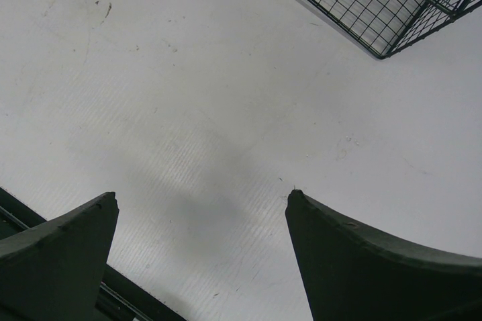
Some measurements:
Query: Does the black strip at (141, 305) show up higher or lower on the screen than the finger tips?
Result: Lower
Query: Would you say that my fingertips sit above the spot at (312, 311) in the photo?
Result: Yes
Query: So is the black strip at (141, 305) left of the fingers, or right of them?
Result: Left
